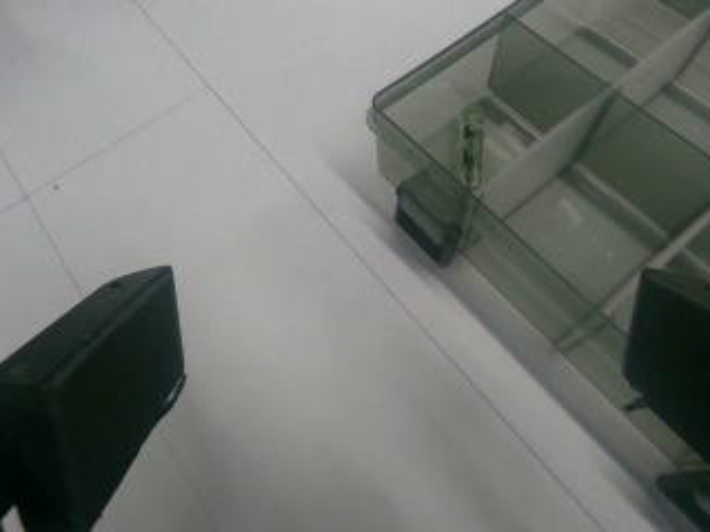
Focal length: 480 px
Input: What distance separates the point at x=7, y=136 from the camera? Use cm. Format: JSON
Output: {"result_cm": 22}
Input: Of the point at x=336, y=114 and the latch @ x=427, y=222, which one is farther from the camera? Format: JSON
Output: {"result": "point at x=336, y=114"}
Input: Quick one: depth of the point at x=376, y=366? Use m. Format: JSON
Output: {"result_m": 0.17}
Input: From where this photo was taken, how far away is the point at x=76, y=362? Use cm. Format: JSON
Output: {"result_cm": 6}
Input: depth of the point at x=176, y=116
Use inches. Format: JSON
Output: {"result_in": 9}
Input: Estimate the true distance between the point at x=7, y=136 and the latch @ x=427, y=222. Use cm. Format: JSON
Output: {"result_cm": 20}
